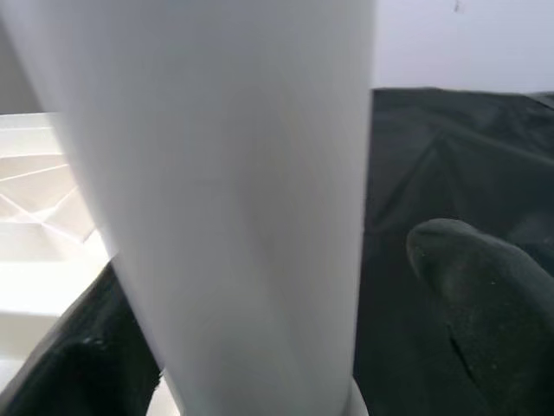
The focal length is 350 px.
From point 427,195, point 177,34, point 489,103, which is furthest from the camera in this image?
point 489,103

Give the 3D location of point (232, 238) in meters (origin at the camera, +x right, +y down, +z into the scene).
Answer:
(-0.007, 0.006, 0.057)

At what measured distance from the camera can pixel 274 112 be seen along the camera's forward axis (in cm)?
6.3

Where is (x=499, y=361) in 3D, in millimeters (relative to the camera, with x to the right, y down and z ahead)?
(41, 29, 64)

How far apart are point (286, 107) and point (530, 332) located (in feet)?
0.195

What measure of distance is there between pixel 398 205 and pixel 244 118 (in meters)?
0.246

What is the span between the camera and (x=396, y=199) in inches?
11.28

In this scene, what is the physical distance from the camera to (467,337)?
7.1cm

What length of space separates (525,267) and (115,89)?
8.2 cm

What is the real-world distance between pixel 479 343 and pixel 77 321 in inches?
2.93

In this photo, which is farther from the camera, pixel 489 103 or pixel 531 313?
pixel 489 103

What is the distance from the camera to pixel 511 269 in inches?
2.60

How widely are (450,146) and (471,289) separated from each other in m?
0.332

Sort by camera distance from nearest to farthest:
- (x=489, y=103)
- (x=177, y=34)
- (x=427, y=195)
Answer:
(x=177, y=34), (x=427, y=195), (x=489, y=103)

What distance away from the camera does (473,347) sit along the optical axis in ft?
0.228

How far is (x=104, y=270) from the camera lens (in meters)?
0.067

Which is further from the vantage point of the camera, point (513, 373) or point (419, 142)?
point (419, 142)

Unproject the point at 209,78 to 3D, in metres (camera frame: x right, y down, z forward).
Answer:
(-0.010, -0.019, 0.053)

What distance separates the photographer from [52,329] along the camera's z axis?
0.209 ft

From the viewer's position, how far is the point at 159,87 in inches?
2.05

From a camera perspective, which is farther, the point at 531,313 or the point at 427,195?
the point at 427,195

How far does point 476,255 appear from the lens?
0.244 ft

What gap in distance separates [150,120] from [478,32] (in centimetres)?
48.9
